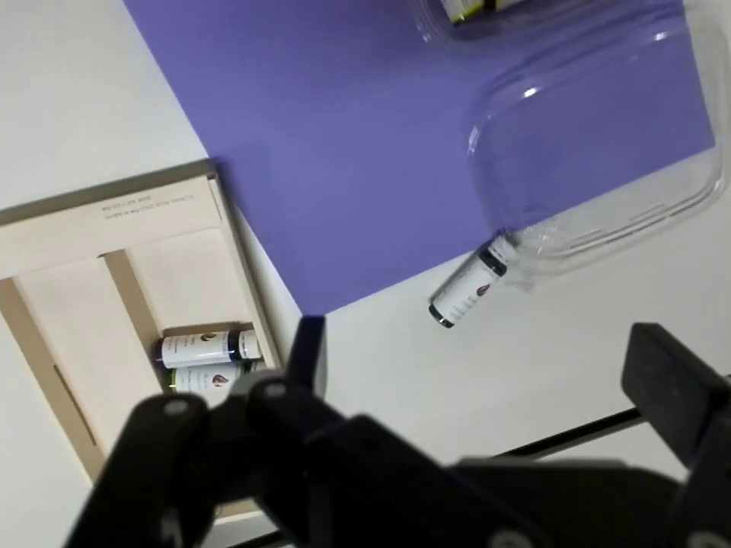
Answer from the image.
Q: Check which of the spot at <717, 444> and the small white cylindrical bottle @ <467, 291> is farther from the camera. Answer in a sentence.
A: In terms of distance to the camera, between the spot at <717, 444> and the small white cylindrical bottle @ <467, 291> the larger belongs to the small white cylindrical bottle @ <467, 291>.
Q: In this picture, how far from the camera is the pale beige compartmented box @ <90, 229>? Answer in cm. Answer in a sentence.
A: From where the picture was taken, the pale beige compartmented box @ <90, 229> is about 38.3 centimetres away.
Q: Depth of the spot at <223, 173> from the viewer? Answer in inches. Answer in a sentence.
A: Looking through the camera, the spot at <223, 173> is about 15.6 inches away.
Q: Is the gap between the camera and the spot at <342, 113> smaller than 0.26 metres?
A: nope
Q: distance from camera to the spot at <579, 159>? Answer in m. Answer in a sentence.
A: Measured from the camera, the spot at <579, 159> is 0.398 metres away.
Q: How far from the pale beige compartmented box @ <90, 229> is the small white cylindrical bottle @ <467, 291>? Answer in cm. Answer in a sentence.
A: The pale beige compartmented box @ <90, 229> lies at a distance from the small white cylindrical bottle @ <467, 291> of about 26.6 centimetres.
